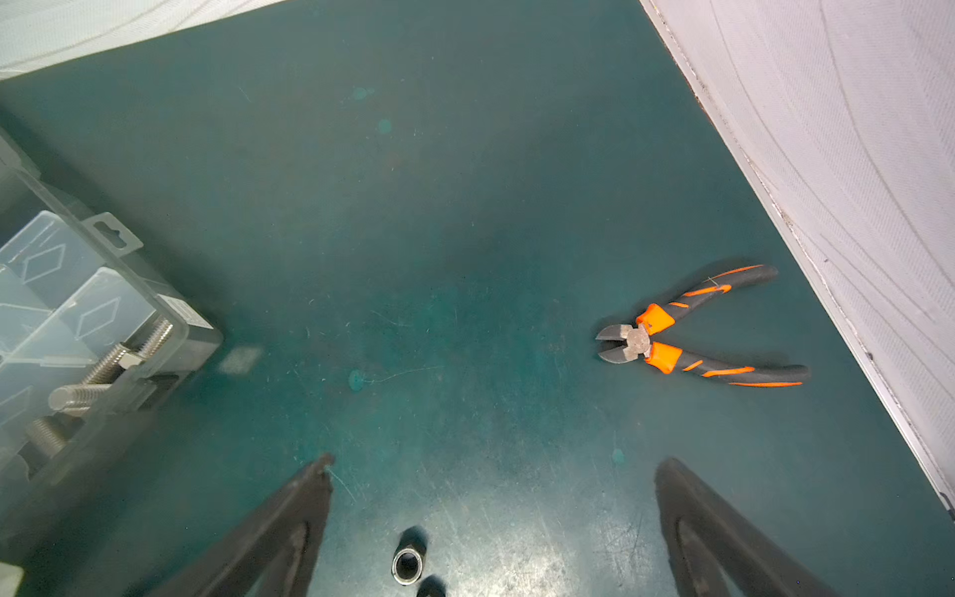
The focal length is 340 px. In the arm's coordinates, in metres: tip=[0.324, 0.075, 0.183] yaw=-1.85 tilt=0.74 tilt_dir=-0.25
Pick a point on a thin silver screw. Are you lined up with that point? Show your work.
Thin silver screw: pixel (104, 371)
Spot straight below the gripper: (494, 421)
Gap right in the image ≈ -0.293 m
Gap up in the image ≈ 0.037 m
Image right, in the arm's axes = (cos(yaw), sin(yaw)) = (cos(-1.85), sin(-1.85)) = (-0.276, -0.961)
Image up, in the arm's axes = (-sin(yaw), cos(yaw)) = (0.961, -0.276)
Move = gap right × image right + gap up × image up = -0.293 × (-0.276, -0.961) + 0.037 × (0.961, -0.276) = (0.116, 0.271) m
Target = tip + move = (0.324, 0.075) + (0.116, 0.271) = (0.440, 0.346) m
Distance to move = √(0.116² + 0.271²) = 0.295 m
Lined up (within 0.02 m)? 0.295 ≥ 0.02, so no
